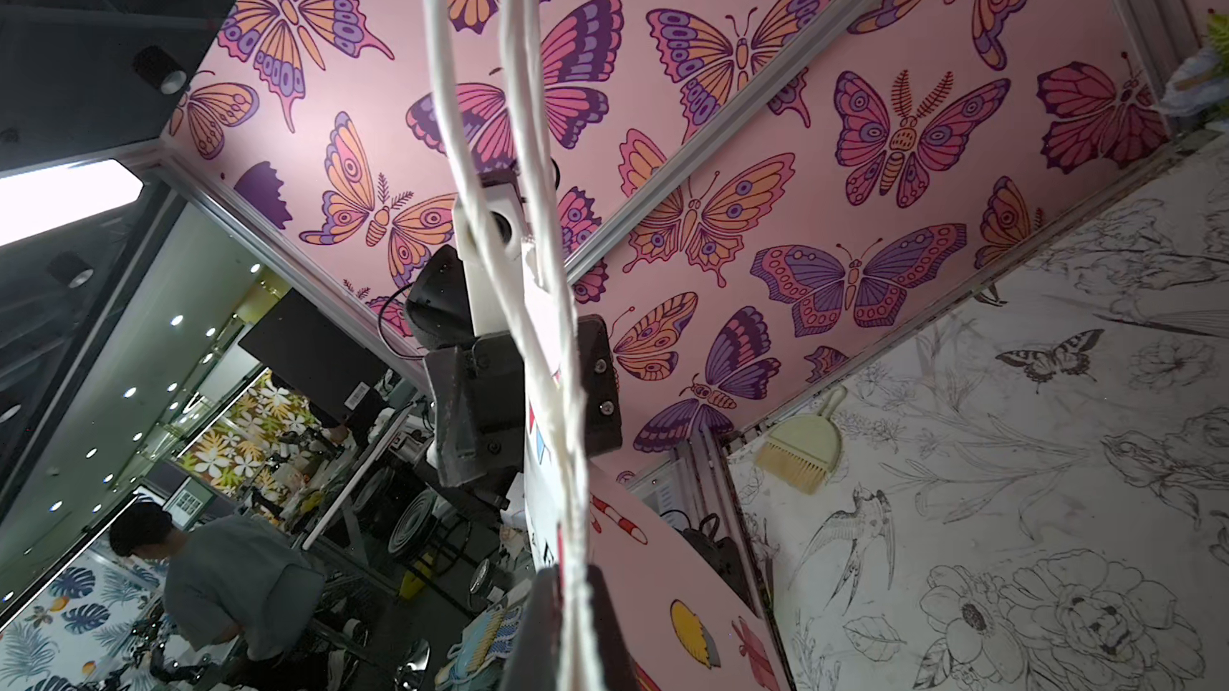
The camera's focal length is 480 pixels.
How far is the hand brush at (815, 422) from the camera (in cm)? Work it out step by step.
Actual size ≈ 15.1 cm
Edges: (785, 481), (835, 387)
Size in the image = √((835 - 785)² + (481 - 387)²) = 106 px
Distance from the camera = focal length × actual size / size in the image = 480 × 15.1 / 106 = 68.4 cm
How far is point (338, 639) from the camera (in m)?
2.510
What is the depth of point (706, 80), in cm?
62.8
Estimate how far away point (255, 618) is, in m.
2.186
